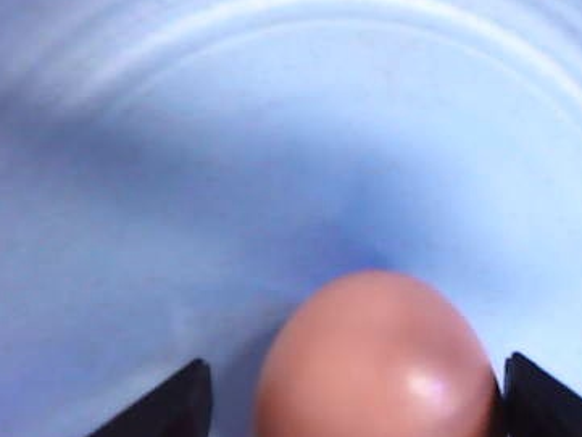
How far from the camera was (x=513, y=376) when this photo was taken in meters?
0.115

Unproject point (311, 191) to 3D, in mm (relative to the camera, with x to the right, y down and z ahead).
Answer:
(5, -6, 171)

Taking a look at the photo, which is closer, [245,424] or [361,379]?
[361,379]

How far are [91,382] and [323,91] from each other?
0.270 ft

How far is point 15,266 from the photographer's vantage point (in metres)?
0.160

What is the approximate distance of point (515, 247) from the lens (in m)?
0.170

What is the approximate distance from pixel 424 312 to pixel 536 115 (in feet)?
0.250

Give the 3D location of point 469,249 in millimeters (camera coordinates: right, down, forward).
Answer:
(42, 7, 170)

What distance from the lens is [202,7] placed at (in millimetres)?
165

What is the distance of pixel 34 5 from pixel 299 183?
0.066 meters

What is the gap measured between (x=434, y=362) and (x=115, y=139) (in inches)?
3.60

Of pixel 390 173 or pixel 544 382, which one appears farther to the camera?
pixel 390 173

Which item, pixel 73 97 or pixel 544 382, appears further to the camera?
pixel 73 97

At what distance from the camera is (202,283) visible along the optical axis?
17.1 centimetres

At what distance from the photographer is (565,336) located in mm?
169

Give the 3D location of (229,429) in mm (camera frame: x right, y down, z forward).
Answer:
(-14, 48, 171)

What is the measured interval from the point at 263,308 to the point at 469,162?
5.9cm

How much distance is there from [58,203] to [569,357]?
0.121 meters

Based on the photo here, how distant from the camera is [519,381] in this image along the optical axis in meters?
0.113

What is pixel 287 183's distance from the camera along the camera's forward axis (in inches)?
6.73

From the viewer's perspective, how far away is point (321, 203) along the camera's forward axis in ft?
0.561
